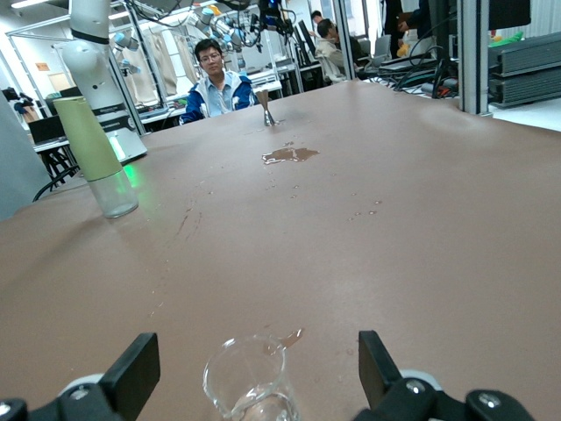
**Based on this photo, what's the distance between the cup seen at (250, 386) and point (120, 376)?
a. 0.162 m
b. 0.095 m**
a

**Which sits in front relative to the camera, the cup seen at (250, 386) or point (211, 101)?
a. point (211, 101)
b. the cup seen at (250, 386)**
b

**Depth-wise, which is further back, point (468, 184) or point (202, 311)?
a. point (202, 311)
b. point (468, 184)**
b

